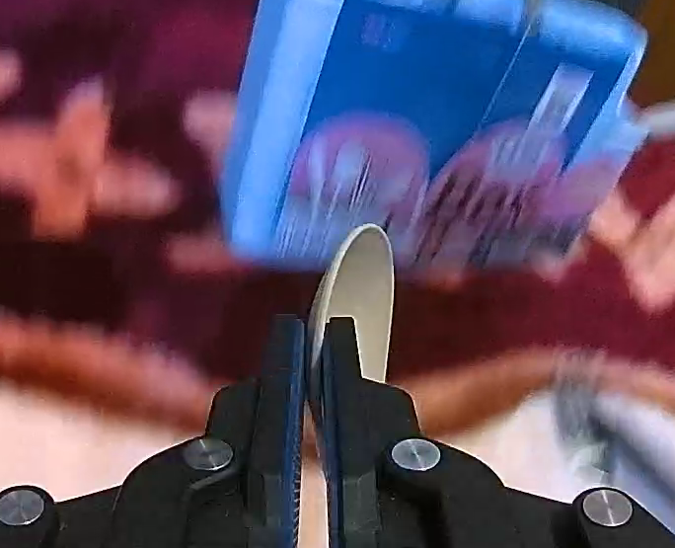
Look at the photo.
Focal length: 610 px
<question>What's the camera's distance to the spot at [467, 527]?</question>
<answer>0.07m</answer>
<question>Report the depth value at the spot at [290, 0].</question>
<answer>0.18m</answer>
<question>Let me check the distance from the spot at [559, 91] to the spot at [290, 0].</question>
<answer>0.11m</answer>
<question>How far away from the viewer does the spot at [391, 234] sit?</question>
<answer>0.25m</answer>
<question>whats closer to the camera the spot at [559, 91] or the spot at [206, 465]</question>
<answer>The spot at [206, 465]</answer>
